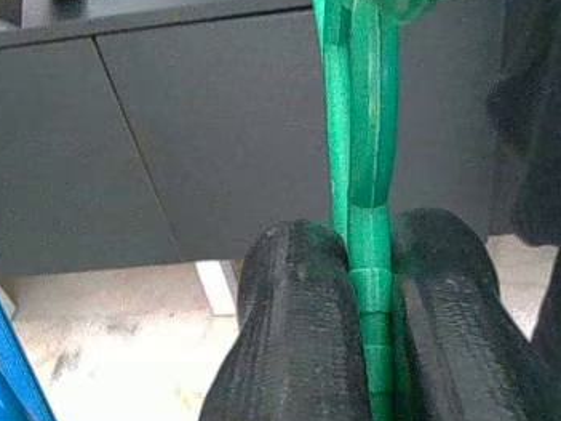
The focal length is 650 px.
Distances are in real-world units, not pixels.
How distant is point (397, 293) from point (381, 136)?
2.0cm

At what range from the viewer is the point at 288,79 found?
63.3cm

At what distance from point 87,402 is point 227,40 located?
2.061 feet

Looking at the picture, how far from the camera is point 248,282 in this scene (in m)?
0.082

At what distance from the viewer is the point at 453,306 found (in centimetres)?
6.8

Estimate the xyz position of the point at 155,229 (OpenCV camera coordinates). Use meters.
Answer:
(-0.153, 0.024, 0.813)

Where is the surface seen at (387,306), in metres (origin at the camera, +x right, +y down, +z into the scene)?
(0.013, 0.012, 0.079)

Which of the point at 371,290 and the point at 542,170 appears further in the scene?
the point at 542,170

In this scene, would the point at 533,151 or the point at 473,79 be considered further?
the point at 473,79

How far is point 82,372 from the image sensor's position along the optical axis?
1.025 m

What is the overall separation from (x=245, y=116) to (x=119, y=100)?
13.0 cm

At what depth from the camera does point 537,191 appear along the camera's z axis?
0.388 m

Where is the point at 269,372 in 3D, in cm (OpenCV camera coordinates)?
(-0.1, 1.5, 6.2)

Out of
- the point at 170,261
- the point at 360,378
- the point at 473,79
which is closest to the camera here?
the point at 360,378

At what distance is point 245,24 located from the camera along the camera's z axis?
0.598m

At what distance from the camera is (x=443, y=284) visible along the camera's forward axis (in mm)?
72

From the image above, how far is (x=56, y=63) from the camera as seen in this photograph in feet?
2.125

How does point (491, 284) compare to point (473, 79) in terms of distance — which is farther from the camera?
point (473, 79)

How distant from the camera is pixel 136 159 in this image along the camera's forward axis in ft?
2.397

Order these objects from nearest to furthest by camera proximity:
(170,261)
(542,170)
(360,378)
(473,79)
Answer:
(360,378), (542,170), (473,79), (170,261)

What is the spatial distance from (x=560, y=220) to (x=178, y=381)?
2.364 feet

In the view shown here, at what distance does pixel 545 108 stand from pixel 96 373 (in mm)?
850
